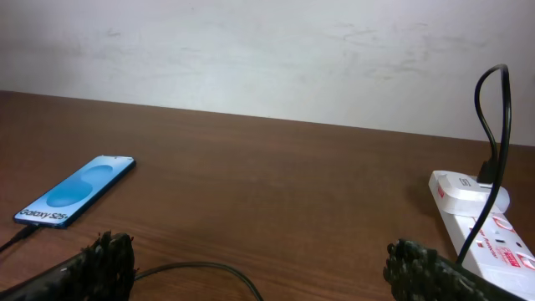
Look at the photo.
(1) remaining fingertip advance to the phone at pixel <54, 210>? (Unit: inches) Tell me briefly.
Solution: That'd be 8.2 inches.
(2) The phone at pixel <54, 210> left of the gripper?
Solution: yes
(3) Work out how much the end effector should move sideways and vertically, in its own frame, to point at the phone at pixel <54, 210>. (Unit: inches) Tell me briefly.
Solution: It's 10.7 inches left and 5.6 inches down.
